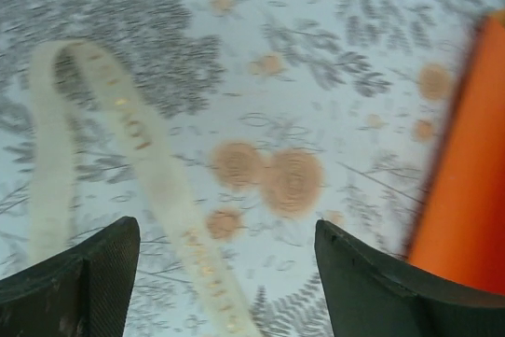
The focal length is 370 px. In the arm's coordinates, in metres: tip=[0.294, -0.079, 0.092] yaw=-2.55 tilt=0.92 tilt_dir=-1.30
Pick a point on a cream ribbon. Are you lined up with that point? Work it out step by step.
Cream ribbon: pixel (161, 189)
Spot straight below the gripper: (178, 209)
Gap right in the image ≈ -0.010 m
Gap up in the image ≈ 0.013 m
Image right, in the arm's axes = (cos(yaw), sin(yaw)) = (cos(-2.55), sin(-2.55)) = (-0.830, -0.558)
Image up, in the arm's axes = (-sin(yaw), cos(yaw)) = (0.558, -0.830)
Move = gap right × image right + gap up × image up = -0.010 × (-0.830, -0.558) + 0.013 × (0.558, -0.830) = (0.016, -0.005) m
Target = tip + move = (0.294, -0.079) + (0.016, -0.005) = (0.310, -0.084) m
Length of the move = √(0.016² + (-0.005)²) = 0.017 m
Lined up (within 0.02 m)? 0.017 < 0.02, so yes
